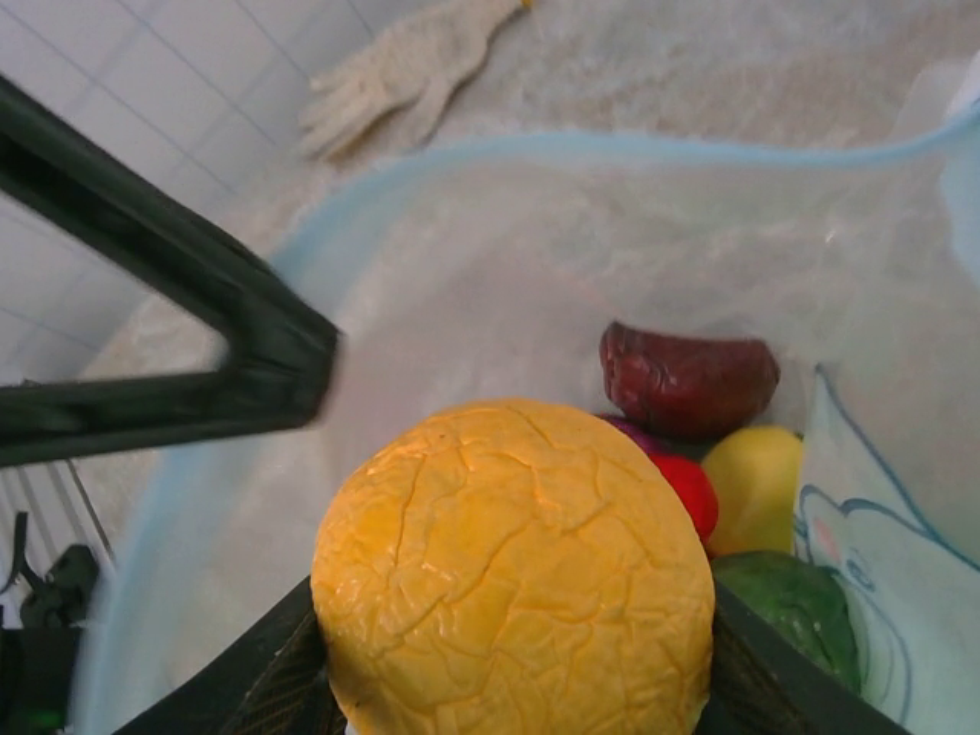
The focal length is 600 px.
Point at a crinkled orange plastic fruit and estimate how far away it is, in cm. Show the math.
Pixel: (513, 536)
Opposite edges: (313, 566), (709, 566)
Size in the image = 709 − 313 = 396 px
True size ≈ 4.9 cm
Distance from the camera = focal length × true size ÷ size in the image = 600 × 4.9 ÷ 396 = 7.4 cm
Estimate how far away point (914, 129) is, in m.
0.331
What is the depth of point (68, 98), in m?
0.487
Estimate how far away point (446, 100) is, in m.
0.483
